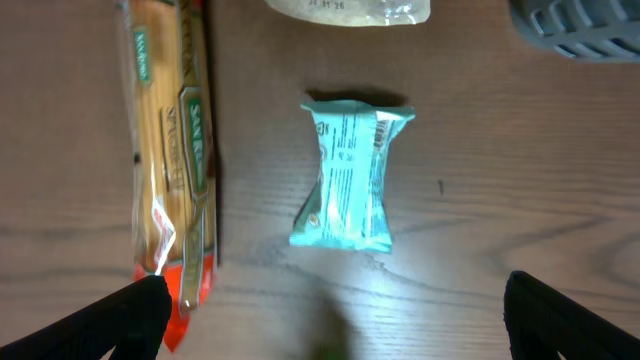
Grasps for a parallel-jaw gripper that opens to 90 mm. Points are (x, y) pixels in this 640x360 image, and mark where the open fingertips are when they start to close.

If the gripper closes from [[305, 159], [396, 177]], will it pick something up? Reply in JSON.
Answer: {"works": true}

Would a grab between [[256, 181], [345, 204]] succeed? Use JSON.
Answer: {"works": false, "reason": "finger_hits_object"}

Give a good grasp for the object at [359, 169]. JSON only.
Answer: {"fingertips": [[303, 173], [395, 183]]}

